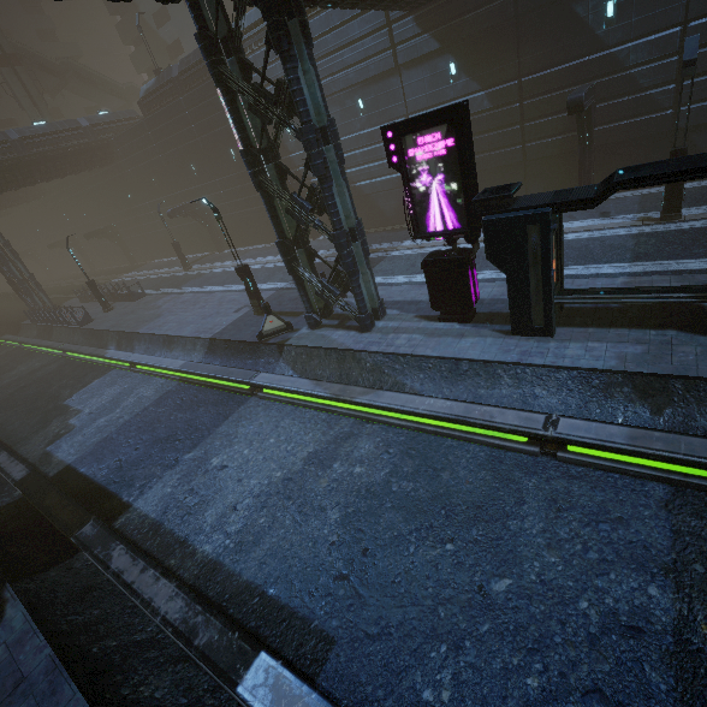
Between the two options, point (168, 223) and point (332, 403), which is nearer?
point (332, 403)

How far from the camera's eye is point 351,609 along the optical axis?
711 cm

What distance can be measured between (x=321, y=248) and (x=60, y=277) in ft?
177

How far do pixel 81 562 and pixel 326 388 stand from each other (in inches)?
310

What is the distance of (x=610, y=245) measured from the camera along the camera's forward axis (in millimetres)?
14301

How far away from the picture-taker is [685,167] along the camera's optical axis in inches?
300

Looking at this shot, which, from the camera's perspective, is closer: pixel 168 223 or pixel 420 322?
pixel 420 322

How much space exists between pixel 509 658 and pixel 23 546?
12.4 metres

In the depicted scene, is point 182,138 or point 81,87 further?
point 81,87

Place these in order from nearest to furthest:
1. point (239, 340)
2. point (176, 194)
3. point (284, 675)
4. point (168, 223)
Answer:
point (284, 675), point (239, 340), point (176, 194), point (168, 223)

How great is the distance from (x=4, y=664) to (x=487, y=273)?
55.4ft

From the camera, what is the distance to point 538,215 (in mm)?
9098

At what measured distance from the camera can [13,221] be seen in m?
61.7

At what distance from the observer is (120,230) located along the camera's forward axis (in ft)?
149

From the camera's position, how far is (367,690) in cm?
600

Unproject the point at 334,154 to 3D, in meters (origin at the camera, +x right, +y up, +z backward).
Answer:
(-0.56, 6.01, -11.69)

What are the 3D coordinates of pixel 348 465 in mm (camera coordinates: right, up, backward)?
(-142, -2990, -10189)

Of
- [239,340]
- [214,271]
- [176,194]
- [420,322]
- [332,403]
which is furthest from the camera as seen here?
[176,194]

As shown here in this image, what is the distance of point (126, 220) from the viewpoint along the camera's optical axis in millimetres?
43431

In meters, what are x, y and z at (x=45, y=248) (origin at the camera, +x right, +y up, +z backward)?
(-48.54, 16.54, -60.43)

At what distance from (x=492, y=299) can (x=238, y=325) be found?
1152 centimetres

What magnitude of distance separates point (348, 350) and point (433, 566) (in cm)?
756

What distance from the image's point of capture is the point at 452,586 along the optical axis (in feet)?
22.8
